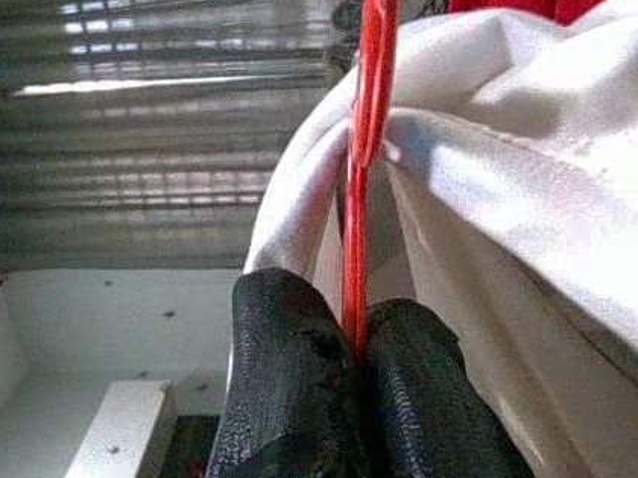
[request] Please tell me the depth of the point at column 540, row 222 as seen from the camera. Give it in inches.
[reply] About 3.9 in
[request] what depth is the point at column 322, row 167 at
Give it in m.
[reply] About 0.105 m
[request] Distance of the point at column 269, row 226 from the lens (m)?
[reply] About 0.106 m
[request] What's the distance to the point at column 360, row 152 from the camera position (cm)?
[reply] About 9.1 cm
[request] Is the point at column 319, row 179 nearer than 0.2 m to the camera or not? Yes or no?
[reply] Yes
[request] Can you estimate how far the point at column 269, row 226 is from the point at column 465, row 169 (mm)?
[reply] About 34 mm
